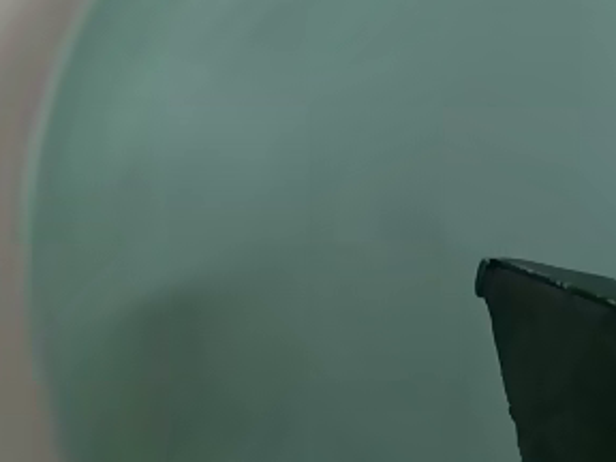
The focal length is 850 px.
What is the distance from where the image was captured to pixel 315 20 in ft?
0.519

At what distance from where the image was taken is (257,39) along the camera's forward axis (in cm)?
15.5

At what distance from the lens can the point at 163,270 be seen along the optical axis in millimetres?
139

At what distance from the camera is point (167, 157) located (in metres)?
0.146

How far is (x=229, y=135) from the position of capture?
0.150 meters

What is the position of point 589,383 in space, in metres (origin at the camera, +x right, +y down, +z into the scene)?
(0.027, 0.015, 0.087)

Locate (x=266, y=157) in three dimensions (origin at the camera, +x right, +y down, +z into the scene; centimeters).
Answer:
(-0.8, -1.3, 14.9)

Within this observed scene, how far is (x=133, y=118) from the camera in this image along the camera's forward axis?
0.479 ft

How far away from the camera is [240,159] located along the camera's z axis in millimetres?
148

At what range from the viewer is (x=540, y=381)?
9.7cm

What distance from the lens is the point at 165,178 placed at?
0.145m

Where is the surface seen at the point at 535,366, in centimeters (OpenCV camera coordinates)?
(2.4, 1.5, 9.7)
